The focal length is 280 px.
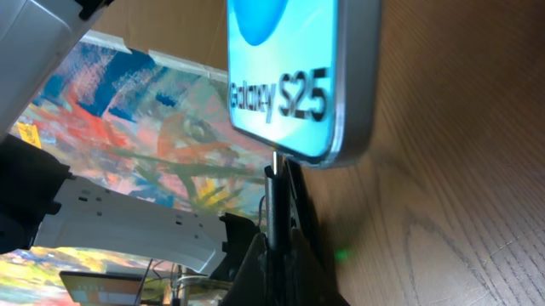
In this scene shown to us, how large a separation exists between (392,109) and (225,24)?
51.7cm

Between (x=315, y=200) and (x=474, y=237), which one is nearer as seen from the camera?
(x=474, y=237)

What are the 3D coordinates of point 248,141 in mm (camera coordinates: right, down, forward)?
(-81, -37, 1034)

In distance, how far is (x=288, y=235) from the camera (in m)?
0.085

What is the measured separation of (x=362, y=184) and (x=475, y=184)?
0.477 feet

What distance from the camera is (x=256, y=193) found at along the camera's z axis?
1.292 meters

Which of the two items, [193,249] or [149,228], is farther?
[193,249]

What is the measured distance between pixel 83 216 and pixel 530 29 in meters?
0.441

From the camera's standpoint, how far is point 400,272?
29.7 cm

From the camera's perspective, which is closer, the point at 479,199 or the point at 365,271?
the point at 479,199

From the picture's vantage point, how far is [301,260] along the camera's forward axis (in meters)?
0.073

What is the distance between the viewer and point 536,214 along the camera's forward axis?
20.2cm

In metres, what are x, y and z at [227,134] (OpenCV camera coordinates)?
(-0.152, -0.060, 1.000)

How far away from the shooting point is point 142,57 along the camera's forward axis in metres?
0.748

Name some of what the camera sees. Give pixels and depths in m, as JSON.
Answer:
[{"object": "phone", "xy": [289, 69], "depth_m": 0.056}]

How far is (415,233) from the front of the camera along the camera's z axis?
28.9 cm

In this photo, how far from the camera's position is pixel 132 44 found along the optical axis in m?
0.719

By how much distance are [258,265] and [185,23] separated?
0.740 metres
